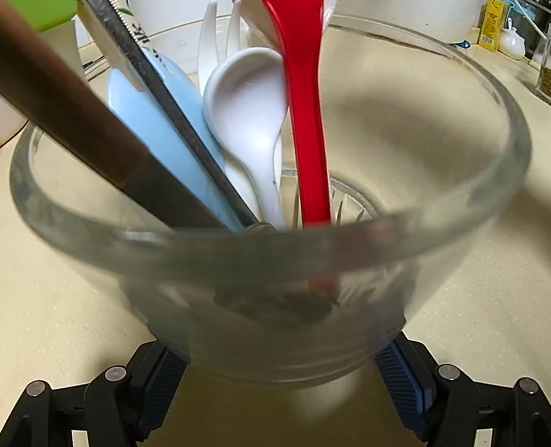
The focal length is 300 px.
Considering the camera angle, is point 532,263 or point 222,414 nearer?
point 222,414

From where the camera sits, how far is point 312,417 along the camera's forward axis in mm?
98

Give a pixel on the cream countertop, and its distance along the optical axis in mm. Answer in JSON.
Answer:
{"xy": [505, 320], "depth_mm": 115}

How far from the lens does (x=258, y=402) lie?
4.07 inches

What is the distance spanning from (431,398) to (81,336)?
0.501ft

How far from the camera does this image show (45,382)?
0.062 m

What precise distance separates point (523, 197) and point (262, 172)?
213mm

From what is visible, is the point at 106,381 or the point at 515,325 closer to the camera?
the point at 106,381

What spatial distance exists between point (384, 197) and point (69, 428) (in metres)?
0.186

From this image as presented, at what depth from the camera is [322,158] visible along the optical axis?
7.9cm

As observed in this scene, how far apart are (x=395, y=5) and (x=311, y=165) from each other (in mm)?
418

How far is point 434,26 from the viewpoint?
327mm

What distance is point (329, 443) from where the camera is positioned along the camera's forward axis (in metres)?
0.091

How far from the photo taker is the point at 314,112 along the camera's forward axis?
0.235ft

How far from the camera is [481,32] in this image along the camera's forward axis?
0.452m

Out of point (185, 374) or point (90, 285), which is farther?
point (90, 285)

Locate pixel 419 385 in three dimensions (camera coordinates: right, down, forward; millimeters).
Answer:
(40, 44, 66)

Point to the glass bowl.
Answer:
(267,218)

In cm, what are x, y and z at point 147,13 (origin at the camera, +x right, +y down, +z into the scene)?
(-13.9, -23.1, 24.5)
